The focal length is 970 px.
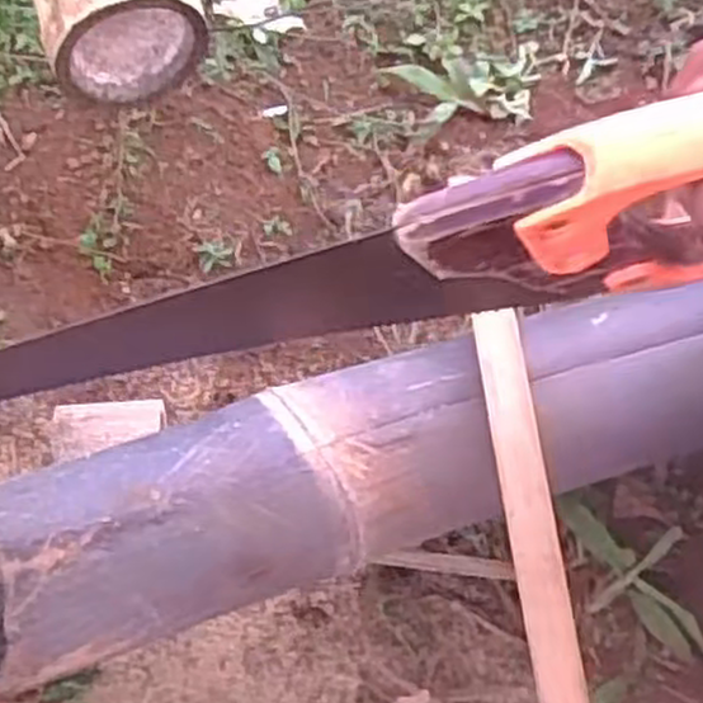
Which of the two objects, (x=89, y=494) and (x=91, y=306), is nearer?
(x=89, y=494)

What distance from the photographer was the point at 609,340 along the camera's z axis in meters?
0.523

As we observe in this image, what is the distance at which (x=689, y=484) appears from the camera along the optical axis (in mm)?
616

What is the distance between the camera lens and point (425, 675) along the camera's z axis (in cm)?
55.8

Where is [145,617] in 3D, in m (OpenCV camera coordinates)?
(-0.095, 0.122, 0.447)

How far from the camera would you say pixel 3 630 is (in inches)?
16.67

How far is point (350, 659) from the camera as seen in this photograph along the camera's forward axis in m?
0.560

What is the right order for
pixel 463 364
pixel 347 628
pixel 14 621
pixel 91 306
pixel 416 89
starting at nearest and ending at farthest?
pixel 14 621
pixel 463 364
pixel 347 628
pixel 91 306
pixel 416 89

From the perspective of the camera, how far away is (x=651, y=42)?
79.3cm

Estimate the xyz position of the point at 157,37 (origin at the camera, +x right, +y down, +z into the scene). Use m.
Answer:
(-0.118, -0.191, 0.573)

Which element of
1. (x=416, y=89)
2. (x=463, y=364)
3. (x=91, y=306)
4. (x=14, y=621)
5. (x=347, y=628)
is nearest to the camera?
(x=14, y=621)

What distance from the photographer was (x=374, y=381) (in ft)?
1.644

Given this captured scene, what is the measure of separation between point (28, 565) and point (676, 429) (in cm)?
34.7

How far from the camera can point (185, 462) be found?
1.513 feet

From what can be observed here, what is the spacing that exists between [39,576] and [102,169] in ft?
1.205

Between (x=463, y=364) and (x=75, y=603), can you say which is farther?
(x=463, y=364)

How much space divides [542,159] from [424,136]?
42.6cm

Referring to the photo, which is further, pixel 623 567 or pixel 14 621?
pixel 623 567

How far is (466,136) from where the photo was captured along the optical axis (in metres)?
0.743

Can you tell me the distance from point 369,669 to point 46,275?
33.9 cm

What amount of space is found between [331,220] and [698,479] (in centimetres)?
29.2

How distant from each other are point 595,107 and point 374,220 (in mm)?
210

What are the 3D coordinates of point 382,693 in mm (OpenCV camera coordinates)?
(16, 188, 552)
